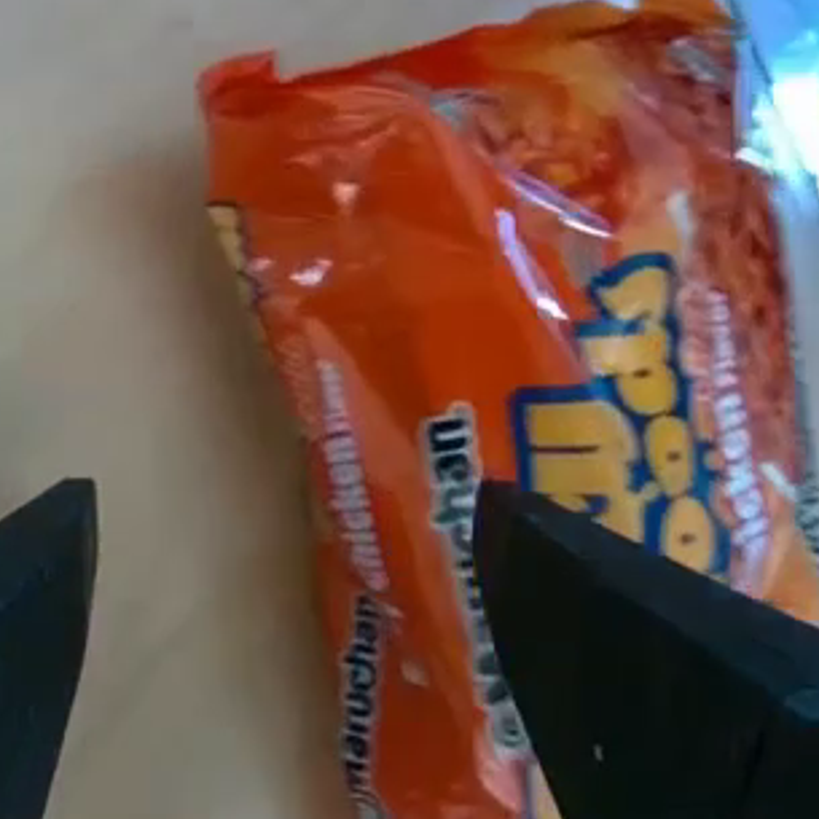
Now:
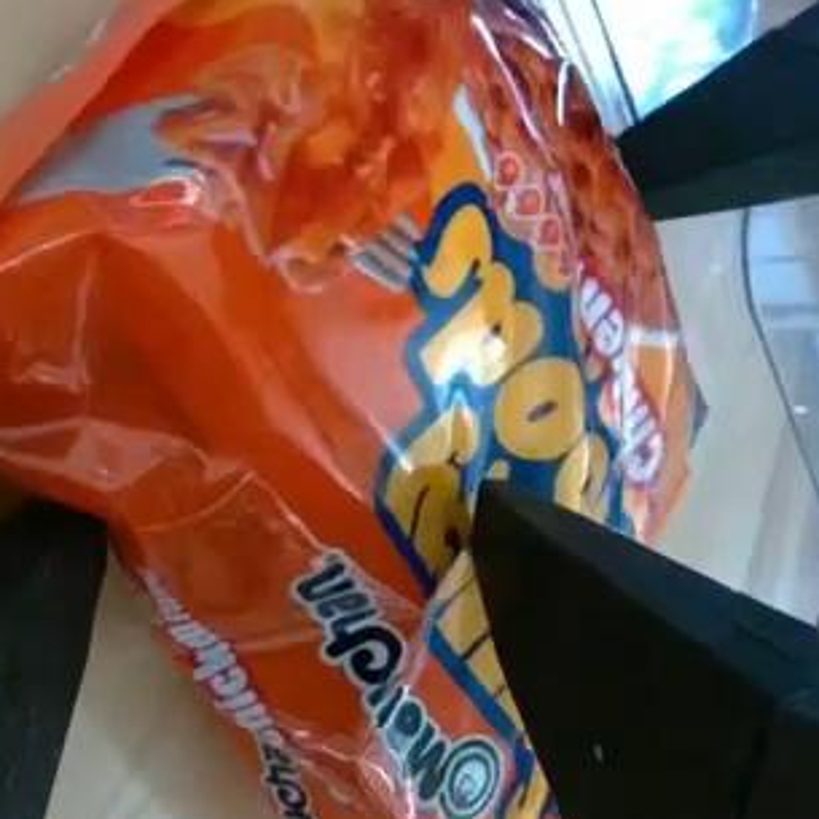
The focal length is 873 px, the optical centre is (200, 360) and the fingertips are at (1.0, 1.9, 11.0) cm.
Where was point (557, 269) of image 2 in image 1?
[693, 360]
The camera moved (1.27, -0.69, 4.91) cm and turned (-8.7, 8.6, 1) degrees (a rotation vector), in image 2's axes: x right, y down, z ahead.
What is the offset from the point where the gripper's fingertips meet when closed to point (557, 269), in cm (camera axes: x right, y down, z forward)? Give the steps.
In image 1: (693, 360)
Lens distortion: too large to triangulate
Depth by eye ≈ 11.9 cm
Right of the camera = (x - centre x) × depth / focal length = (557 - 200) × 11.9 / 873 = 4.9 cm
Down from the camera = (y - centre y) × depth / focal length = (269 - 360) × 11.9 / 873 = -1.2 cm
From the fingertips = (right, down, depth) - fingertips = (4.9, -1.2, 11.9) - (1.0, 1.9, 11.0) = (3.9, -3.1, 0.9) cm
Would closing now pinch that exact spot? no
